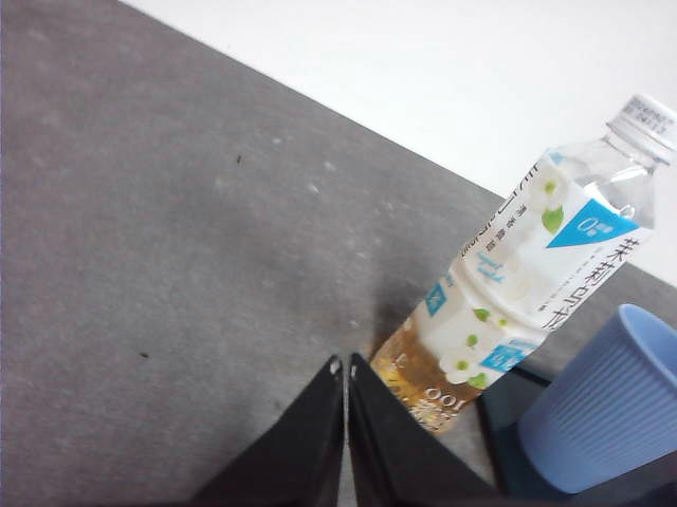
[INFO] viewer distance to the spot at pixel (110, 235): 29.1cm
[INFO] depth diff the spot at pixel (227, 23) - the spot at pixel (150, 226): 30.9cm
[INFO] distance camera to the spot at pixel (335, 455): 10.2cm
[INFO] less depth (the spot at pixel (48, 36) vs the spot at pixel (183, 69)): the spot at pixel (48, 36)
[INFO] the spot at pixel (449, 445) observed depth: 29.8cm
[INFO] the spot at pixel (183, 69)–the spot at pixel (110, 235) distance: 31.1cm
[INFO] the spot at pixel (335, 455)–the spot at pixel (227, 23) distance: 64.1cm
[INFO] point-to-point distance the spot at pixel (48, 36)–the spot at pixel (449, 445): 48.0cm
